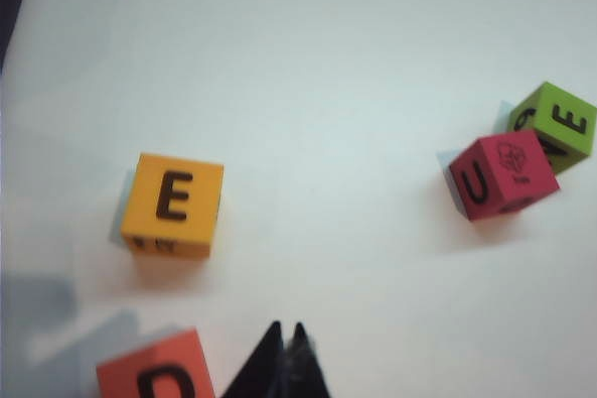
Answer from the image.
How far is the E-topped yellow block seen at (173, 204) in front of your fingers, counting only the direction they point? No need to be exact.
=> approx. 16 centimeters
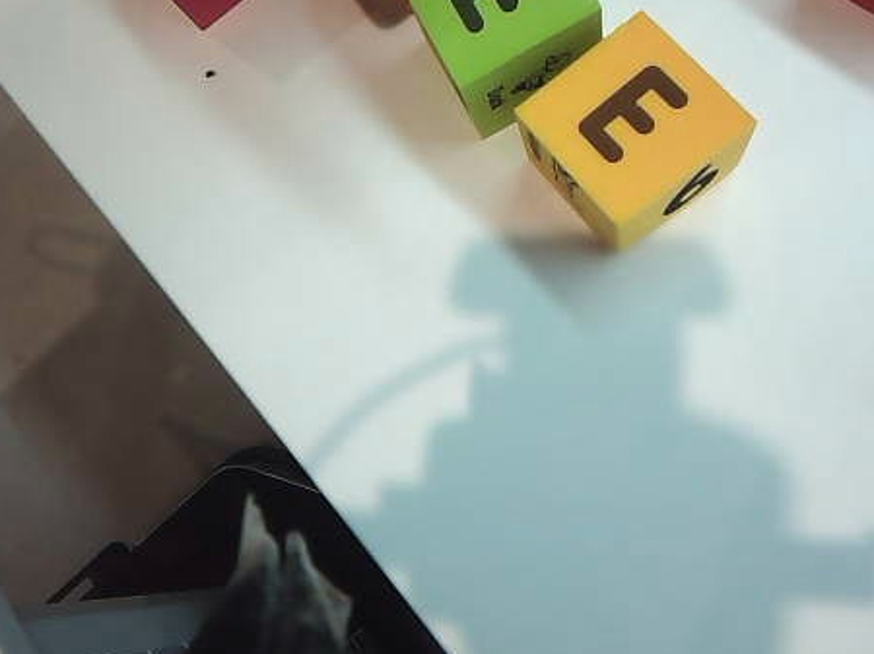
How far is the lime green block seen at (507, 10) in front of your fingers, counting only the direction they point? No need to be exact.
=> approx. 22 centimeters
